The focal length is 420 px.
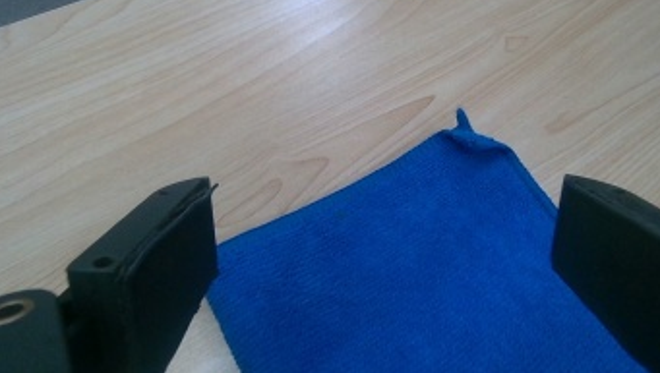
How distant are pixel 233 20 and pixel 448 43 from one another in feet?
0.43

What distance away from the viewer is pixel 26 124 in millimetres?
214

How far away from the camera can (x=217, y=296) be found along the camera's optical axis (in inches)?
6.19

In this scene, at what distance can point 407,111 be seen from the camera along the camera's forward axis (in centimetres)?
22.3

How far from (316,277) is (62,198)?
0.12 m

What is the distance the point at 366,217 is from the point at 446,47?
5.14 inches

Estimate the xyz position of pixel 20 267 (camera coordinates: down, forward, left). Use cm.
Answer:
(3.3, 17.6, 12.7)

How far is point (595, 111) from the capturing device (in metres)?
0.23

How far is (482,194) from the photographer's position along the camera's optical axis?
18.6cm

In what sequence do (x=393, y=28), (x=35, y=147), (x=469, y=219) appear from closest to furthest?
(x=469, y=219) → (x=35, y=147) → (x=393, y=28)

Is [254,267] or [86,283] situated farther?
[254,267]

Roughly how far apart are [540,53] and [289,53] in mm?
152

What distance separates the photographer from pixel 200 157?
0.21 meters

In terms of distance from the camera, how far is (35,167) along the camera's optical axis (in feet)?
0.66

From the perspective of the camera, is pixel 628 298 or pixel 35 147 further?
pixel 35 147

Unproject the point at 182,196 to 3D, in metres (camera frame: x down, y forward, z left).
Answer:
(0.002, 0.086, 0.030)

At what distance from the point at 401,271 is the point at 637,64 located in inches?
8.07

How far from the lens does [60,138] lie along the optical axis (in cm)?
21.0

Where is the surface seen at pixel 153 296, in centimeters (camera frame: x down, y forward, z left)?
(1.8, 7.0, 2.9)

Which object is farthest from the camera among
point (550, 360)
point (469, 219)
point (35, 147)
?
point (35, 147)

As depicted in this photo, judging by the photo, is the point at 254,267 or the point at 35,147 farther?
the point at 35,147

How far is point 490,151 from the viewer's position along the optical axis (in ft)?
0.62

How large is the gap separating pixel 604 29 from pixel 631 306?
0.26 m
